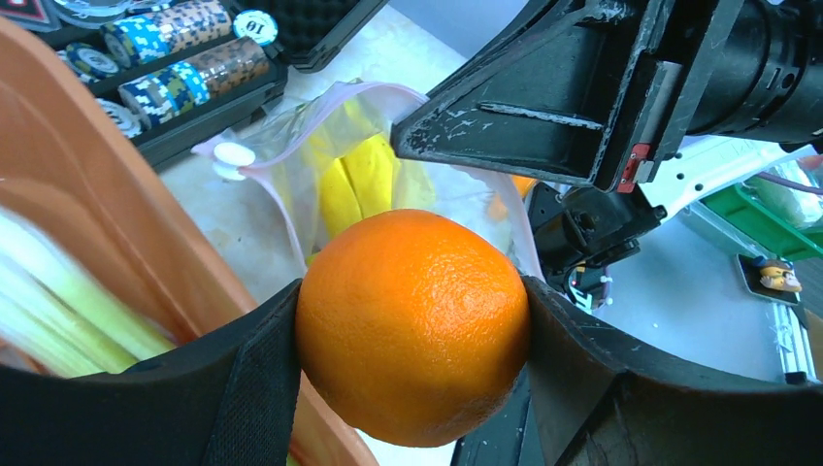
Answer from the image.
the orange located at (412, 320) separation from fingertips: 4.3 cm
